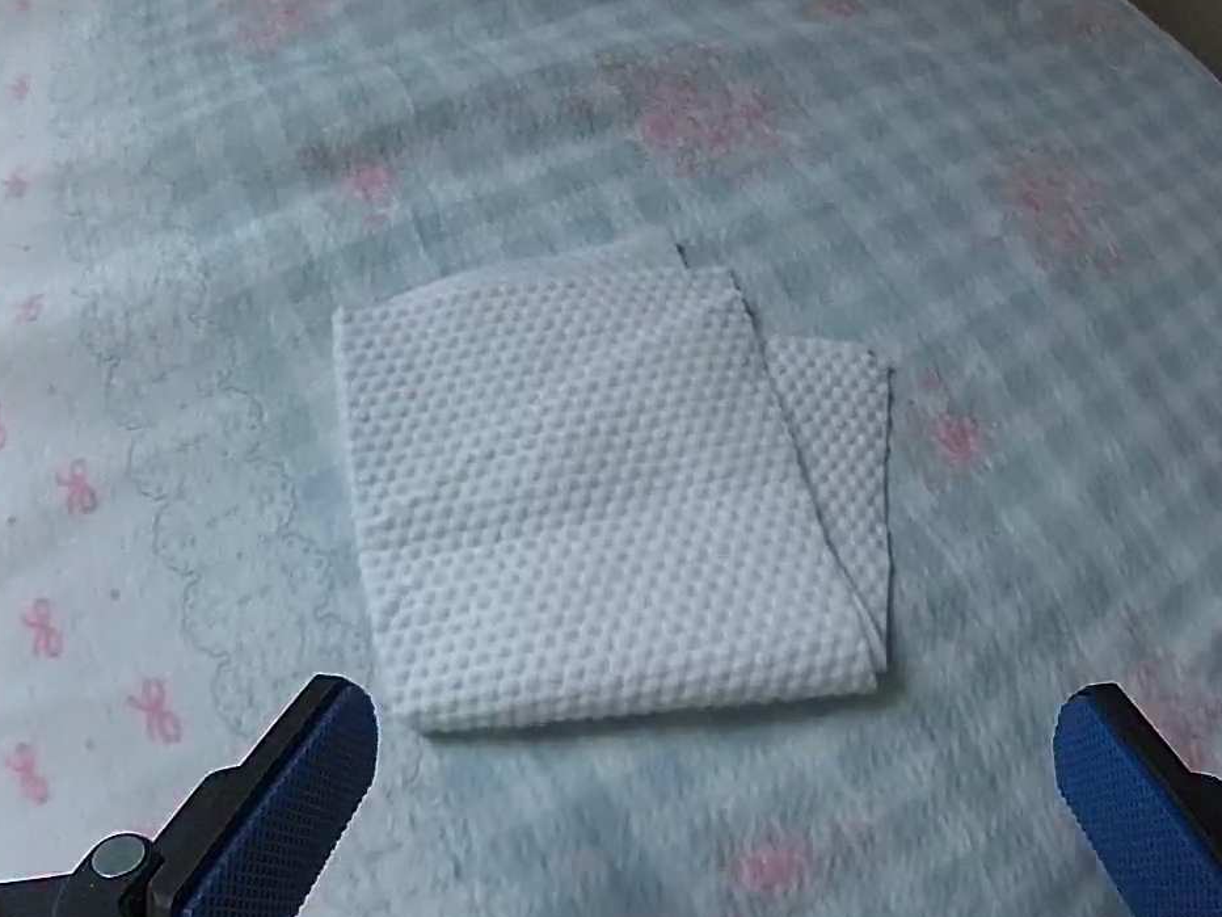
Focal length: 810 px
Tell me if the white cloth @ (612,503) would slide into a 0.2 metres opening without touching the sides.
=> Yep
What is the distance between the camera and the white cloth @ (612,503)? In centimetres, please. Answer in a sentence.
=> In camera coordinates, the white cloth @ (612,503) has a depth of 16.6 centimetres.
